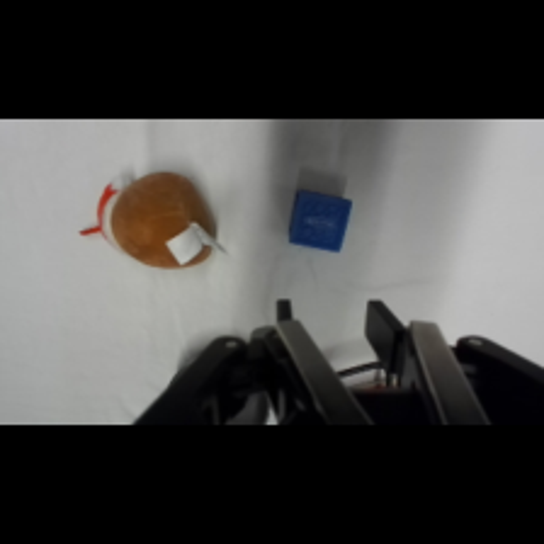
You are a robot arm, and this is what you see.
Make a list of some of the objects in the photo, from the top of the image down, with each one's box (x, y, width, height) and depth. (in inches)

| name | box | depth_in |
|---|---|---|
| brown plush toy | [83, 172, 133, 98] | 11.1 |
| blue cube | [289, 189, 63, 64] | 12.0 |

